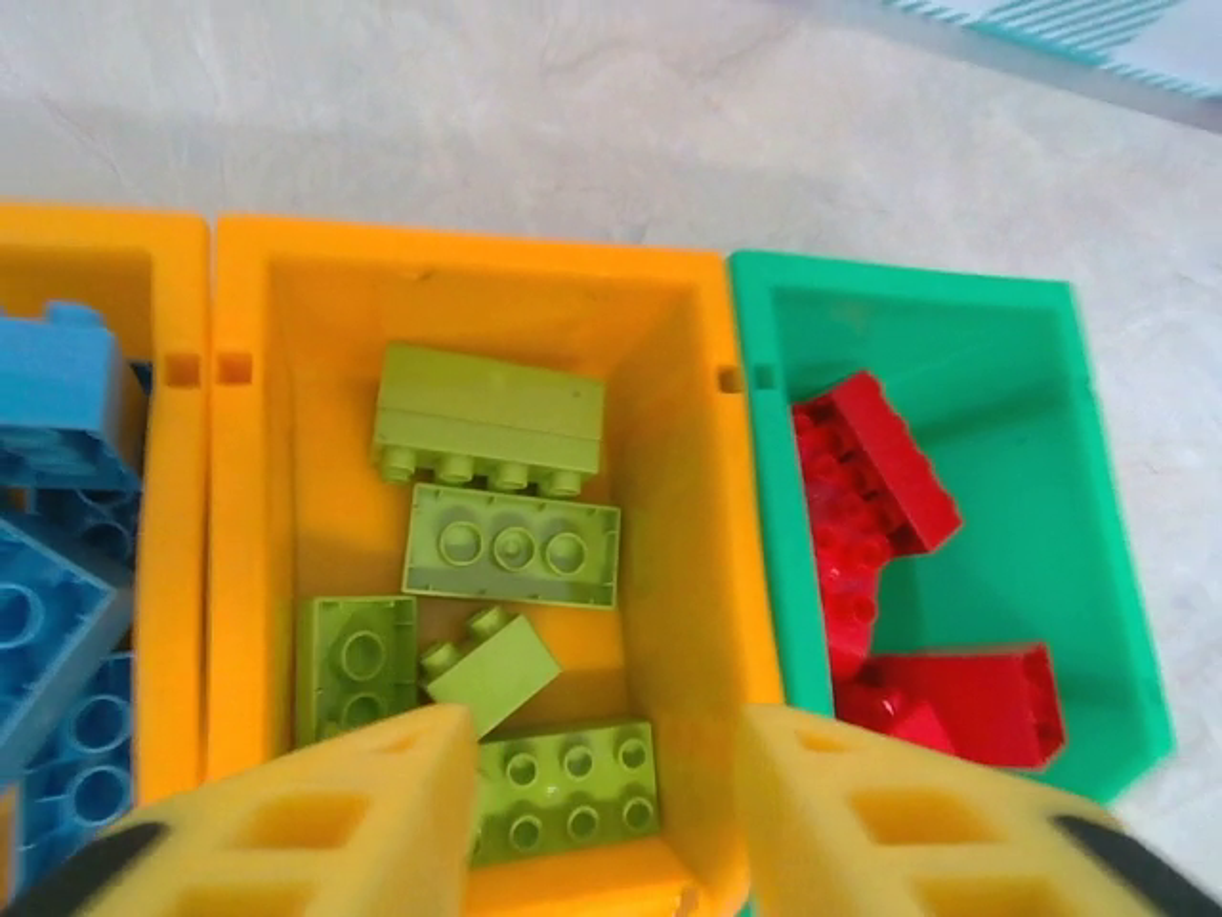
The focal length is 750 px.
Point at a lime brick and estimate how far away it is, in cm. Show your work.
Pixel: (478, 543)
Edge pixels: (409, 537), (616, 560)
Size in the image = sqrt((616 - 409)^2 + (560 - 537)^2) = 208 px
Physical size ≈ 6.1 cm
Distance = focal length * physical size / size in the image = 750 * 6.1 / 208 = 22.0 cm
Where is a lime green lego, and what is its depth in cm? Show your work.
Pixel: (461, 415)
Edge pixels: (377, 411), (600, 433)
Size in the image = sqrt((600 - 377)^2 + (433 - 411)^2) = 224 px
Physical size ≈ 6.2 cm
Distance = focal length * physical size / size in the image = 750 * 6.2 / 224 = 20.8 cm
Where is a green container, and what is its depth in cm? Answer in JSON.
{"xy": [978, 358], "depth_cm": 23.6}
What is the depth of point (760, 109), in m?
0.310
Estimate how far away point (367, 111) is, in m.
0.254
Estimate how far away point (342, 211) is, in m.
0.244
